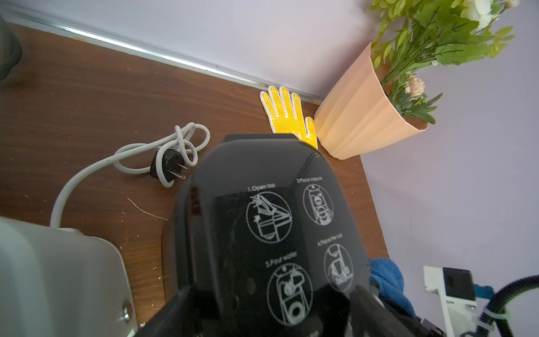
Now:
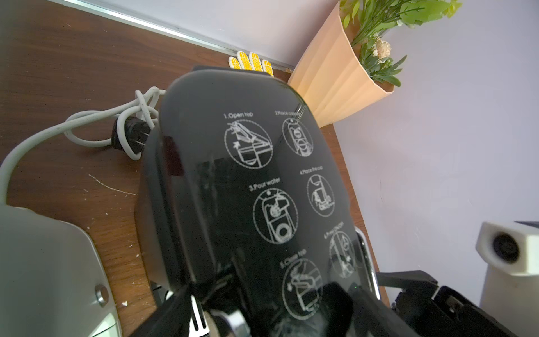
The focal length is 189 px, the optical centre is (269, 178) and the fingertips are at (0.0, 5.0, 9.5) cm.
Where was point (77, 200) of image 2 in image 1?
[115, 221]
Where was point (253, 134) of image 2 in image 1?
[274, 206]
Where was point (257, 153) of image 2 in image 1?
[276, 226]
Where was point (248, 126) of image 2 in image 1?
[270, 198]
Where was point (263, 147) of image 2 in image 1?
[283, 219]
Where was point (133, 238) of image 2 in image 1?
[157, 261]
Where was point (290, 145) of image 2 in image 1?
[310, 214]
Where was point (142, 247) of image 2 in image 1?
[164, 270]
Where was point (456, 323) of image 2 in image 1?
out of view
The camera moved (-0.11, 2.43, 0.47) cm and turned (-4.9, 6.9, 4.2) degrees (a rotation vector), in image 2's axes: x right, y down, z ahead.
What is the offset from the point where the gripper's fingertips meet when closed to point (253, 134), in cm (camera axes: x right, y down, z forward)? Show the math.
Match in image 1: (274, 206)
Lens distortion: small, but non-square pixels can throw off triangulation
Depth ≈ 8.7 cm
Right of the camera = (x − centre x) × depth ÷ focal length = (253 − 269) × 8.7 ÷ 189 = -0.7 cm
Down from the camera = (y − centre y) × depth ÷ focal length = (134 − 178) × 8.7 ÷ 189 = -2.0 cm
From the fingertips = (right, down, depth) − fingertips = (-0.7, -2.0, 8.7) − (0.0, 5.0, 9.5) = (-0.7, -7.0, -0.8) cm
Between the fingers? no
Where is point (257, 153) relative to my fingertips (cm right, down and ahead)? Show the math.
Match in image 1: (276, 226)
Lens distortion: small, but non-square pixels can throw off triangulation
Depth ≈ 8.3 cm
Right of the camera = (x − centre x) × depth ÷ focal length = (257 − 269) × 8.3 ÷ 189 = -0.5 cm
Down from the camera = (y − centre y) × depth ÷ focal length = (153 − 178) × 8.3 ÷ 189 = -1.1 cm
From the fingertips = (right, down, depth) − fingertips = (-0.5, -1.1, 8.3) − (0.0, 5.0, 9.5) = (-0.5, -6.1, -1.2) cm
Between the fingers? no
